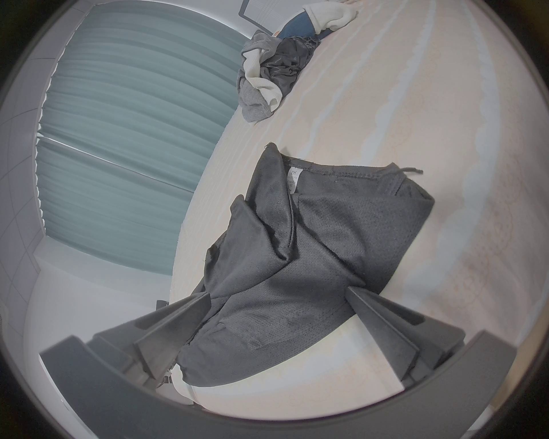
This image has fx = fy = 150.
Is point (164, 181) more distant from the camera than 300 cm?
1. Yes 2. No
2. No
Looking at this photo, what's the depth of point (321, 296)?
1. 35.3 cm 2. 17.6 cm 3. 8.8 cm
3. 8.8 cm
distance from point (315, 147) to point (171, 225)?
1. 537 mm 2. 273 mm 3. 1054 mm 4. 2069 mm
4. 2069 mm
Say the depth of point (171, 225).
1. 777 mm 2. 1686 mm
2. 1686 mm
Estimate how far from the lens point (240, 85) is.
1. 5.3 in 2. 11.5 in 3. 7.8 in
2. 11.5 in
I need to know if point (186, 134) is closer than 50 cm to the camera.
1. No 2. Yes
1. No
